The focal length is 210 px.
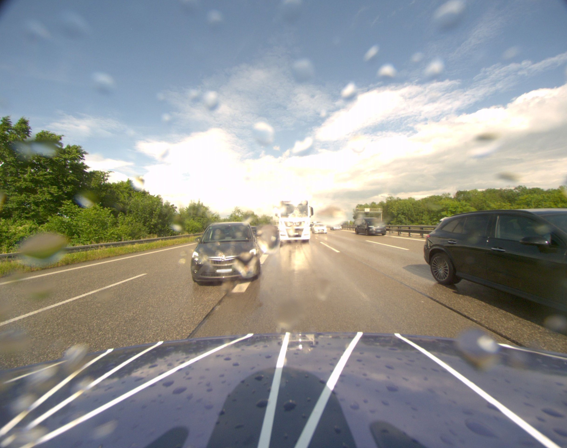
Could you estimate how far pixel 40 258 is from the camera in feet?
30.0

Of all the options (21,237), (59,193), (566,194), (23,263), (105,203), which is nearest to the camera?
(23,263)

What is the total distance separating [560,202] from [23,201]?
81547mm

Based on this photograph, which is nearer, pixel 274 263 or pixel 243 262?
pixel 243 262

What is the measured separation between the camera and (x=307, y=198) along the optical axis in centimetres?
1938

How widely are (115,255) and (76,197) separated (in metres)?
14.1

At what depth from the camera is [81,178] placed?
17.8m

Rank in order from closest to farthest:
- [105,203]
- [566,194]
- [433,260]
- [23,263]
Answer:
[433,260] < [23,263] < [105,203] < [566,194]

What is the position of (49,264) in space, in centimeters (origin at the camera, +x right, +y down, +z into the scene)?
(-990, 170, 926)

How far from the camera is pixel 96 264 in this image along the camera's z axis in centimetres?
1070

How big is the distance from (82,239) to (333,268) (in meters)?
16.3

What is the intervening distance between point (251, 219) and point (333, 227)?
43.9m

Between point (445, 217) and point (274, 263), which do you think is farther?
point (445, 217)

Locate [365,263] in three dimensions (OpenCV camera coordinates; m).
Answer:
(3.20, 1.53, 8.09)

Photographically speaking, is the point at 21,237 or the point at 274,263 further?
the point at 21,237

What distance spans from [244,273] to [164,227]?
22.5 m

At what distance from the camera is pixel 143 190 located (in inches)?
1187

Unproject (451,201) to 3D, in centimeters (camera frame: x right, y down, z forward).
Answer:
(4667, -627, 5779)

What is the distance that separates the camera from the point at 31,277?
8.20 meters

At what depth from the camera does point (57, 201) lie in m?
16.8

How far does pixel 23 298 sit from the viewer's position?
5.46m

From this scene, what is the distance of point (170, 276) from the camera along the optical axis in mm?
7252

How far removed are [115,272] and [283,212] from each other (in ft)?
38.3
